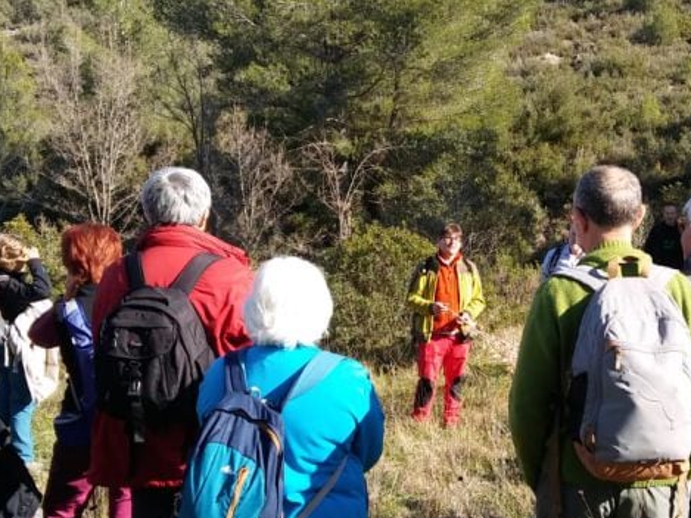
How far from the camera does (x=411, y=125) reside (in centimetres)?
2087

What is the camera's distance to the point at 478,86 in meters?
20.8

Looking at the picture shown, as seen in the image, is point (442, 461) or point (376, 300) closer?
point (442, 461)

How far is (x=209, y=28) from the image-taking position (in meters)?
21.4

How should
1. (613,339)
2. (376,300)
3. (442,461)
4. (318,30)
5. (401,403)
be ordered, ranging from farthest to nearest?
(318,30)
(376,300)
(401,403)
(442,461)
(613,339)

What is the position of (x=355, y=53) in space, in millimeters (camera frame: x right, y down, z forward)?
(248, -3952, 20118)

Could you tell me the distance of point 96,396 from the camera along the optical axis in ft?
12.9

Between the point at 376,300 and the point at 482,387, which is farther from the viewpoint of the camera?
the point at 376,300

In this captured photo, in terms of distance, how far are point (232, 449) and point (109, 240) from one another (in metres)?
1.72

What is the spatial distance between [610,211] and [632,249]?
0.13 metres

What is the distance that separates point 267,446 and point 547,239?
17530 millimetres

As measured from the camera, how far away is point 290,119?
21166 millimetres

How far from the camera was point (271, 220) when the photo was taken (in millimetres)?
19484

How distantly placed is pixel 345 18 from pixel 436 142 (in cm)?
296

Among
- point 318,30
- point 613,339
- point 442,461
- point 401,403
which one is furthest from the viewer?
point 318,30

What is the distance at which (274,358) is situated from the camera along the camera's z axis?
9.65 feet

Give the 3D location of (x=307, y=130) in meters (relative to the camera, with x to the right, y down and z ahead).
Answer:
(-0.71, -2.56, 20.92)

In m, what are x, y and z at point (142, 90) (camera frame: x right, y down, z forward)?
(-4.40, -3.70, 23.81)

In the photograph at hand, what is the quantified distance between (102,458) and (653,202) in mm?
18467

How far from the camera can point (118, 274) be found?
144 inches

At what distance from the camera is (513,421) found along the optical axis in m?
2.87

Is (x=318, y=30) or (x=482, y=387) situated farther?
(x=318, y=30)

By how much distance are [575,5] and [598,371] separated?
35083 mm
